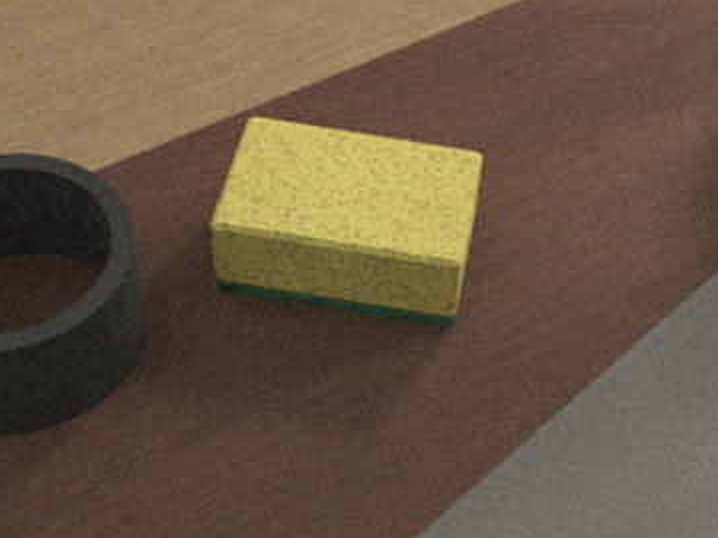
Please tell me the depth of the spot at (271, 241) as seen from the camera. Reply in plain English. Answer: Roughly 49.6 centimeters from the viewpoint.
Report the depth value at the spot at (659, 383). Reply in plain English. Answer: About 49.9 centimeters.
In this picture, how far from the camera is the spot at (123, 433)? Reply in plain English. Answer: Somewhere near 48.4 centimeters.
